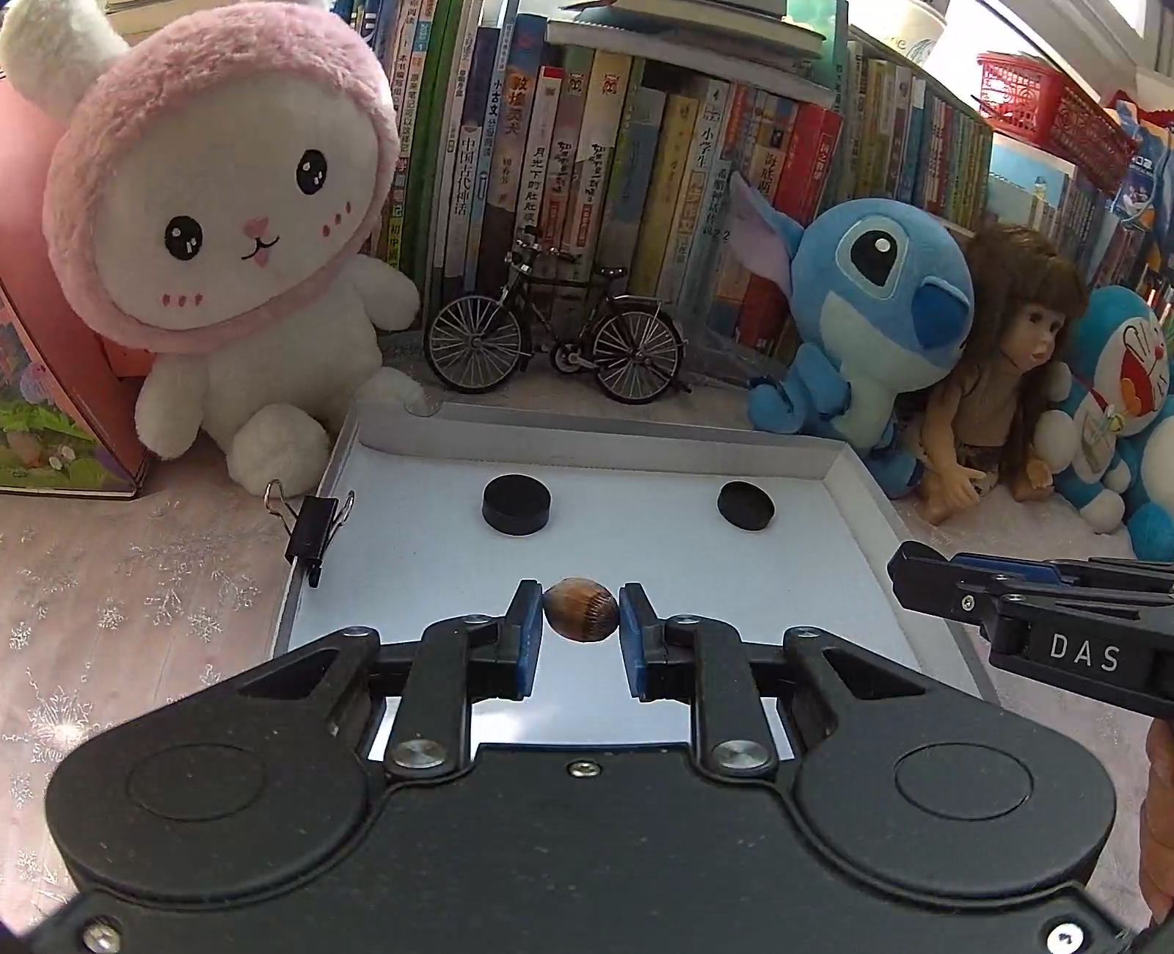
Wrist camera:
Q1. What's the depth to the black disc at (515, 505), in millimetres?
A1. Roughly 261 mm.

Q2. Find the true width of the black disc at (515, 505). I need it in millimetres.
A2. Approximately 32 mm.

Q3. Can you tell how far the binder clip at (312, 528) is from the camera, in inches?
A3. Close to 7.8 in.

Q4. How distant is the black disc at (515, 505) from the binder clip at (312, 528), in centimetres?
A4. Roughly 9.8 cm in a straight line.

